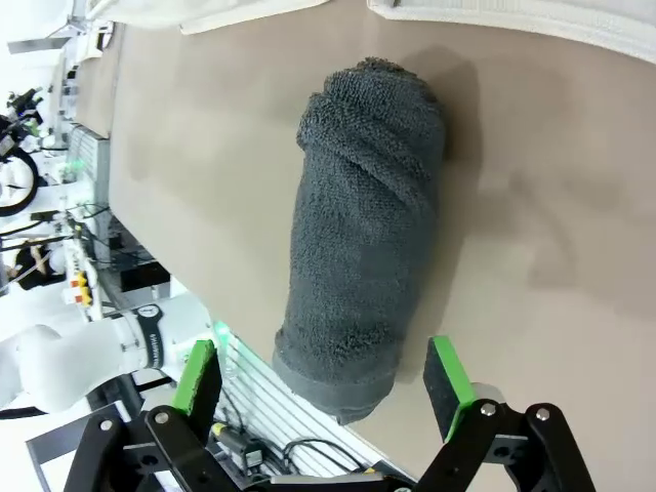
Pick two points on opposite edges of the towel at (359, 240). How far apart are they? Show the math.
Actual size ~ 7.6 cm
Opposite edges: (291, 233), (431, 248)
Size in the image = sqrt((431 - 291)**2 + (248 - 233)**2) = 141 px
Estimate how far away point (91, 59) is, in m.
1.521
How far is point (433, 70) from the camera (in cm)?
20.1
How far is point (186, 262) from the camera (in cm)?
45.0
